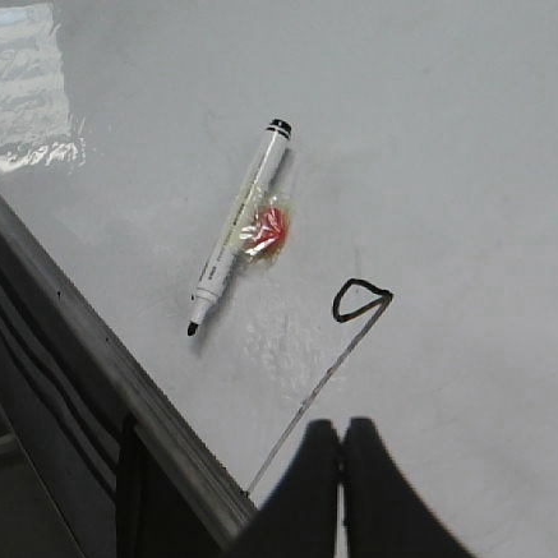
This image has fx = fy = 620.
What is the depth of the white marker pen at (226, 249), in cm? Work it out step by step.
Actual size ≈ 14.1 cm
Opposite edges: (189, 335), (283, 121)
Apparent size = √((283 - 189)² + (335 - 121)²) = 234 px
Distance = focal length × actual size / apparent size = 620 × 14.1 / 234 = 37.4 cm
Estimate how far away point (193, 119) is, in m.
0.444
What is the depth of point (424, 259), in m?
0.324
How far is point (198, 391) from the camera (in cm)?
34.9
